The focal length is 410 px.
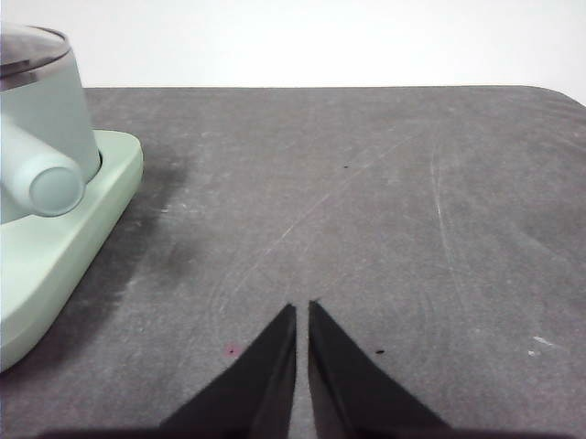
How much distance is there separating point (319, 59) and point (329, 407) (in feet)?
2.179

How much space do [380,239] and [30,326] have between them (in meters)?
0.248

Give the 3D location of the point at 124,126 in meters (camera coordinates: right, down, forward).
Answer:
(-0.229, -0.120, 0.541)

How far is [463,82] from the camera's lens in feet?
2.318

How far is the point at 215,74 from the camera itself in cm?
68.6

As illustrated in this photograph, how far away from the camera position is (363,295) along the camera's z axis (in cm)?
29.1

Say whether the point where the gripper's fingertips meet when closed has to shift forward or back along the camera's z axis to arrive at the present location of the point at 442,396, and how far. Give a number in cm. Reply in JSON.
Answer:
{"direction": "forward", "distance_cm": 10.4}

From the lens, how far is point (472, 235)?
1.152 feet

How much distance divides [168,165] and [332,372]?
0.409 m

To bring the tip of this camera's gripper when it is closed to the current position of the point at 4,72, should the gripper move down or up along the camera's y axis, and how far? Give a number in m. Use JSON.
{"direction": "up", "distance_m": 0.112}

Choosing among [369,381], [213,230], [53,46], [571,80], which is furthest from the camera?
[571,80]

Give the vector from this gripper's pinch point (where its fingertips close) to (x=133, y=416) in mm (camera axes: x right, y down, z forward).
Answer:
(-88, 74, 93)

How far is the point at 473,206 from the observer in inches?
15.38

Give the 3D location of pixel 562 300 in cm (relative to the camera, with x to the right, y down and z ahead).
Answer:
(18.3, 5.8, 28.9)

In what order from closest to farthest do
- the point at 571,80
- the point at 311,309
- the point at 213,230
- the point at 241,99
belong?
the point at 311,309 < the point at 213,230 < the point at 241,99 < the point at 571,80

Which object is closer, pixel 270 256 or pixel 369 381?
pixel 369 381

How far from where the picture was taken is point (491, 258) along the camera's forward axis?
32.6 cm

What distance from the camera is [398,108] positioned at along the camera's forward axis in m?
0.613

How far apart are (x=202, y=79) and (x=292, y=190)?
37.8cm

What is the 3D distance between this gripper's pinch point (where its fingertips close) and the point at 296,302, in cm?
16.4

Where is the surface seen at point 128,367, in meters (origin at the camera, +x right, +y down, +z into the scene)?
(-0.100, 0.087, 0.241)

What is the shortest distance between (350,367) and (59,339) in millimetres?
239

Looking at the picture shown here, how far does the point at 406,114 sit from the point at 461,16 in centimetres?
20.4

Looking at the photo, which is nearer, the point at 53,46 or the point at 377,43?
the point at 53,46

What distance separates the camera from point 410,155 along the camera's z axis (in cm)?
48.0

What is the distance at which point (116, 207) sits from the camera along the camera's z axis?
316 mm

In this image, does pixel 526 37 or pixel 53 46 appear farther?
pixel 526 37
